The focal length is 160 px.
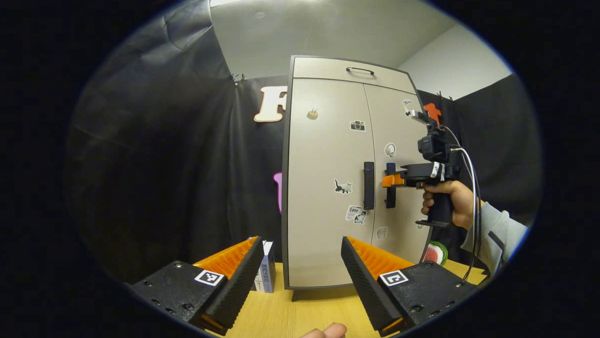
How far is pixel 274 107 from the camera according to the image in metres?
0.91

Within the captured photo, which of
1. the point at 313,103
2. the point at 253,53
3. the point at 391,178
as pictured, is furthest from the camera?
the point at 253,53

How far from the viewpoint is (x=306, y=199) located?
416 mm

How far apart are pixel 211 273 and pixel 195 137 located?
676mm

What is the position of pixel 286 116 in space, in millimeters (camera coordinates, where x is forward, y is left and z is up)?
(445, 39, 175)

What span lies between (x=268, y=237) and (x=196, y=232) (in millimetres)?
429

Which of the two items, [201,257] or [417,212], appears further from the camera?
[201,257]

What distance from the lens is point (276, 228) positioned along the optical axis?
0.87 m

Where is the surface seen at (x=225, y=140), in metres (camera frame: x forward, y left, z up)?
(0.852, 0.439, 0.189)

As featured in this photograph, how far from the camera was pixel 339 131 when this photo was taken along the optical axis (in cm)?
44.2

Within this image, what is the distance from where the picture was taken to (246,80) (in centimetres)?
96.3

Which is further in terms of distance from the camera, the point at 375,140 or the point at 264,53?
the point at 264,53

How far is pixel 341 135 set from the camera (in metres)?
0.44

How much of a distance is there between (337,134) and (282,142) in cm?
51.9

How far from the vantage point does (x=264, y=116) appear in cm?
90.9

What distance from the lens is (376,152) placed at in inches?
17.09

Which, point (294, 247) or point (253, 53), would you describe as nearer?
point (294, 247)

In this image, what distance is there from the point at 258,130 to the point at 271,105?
0.20 m

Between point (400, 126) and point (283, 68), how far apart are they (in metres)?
1.04

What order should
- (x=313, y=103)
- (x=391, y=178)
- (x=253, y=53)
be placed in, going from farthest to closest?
(x=253, y=53) > (x=313, y=103) > (x=391, y=178)

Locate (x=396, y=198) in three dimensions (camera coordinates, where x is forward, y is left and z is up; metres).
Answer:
(0.415, -0.290, -0.100)

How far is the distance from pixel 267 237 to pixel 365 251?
2.858 feet

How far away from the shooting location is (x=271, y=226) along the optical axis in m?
0.86
